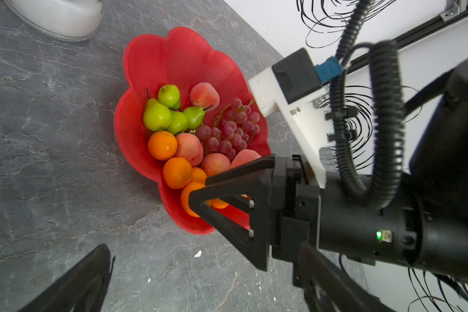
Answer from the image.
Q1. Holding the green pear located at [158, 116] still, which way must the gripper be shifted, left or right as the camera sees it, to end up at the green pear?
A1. Left.

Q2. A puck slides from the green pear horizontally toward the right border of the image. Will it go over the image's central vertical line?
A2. Yes.

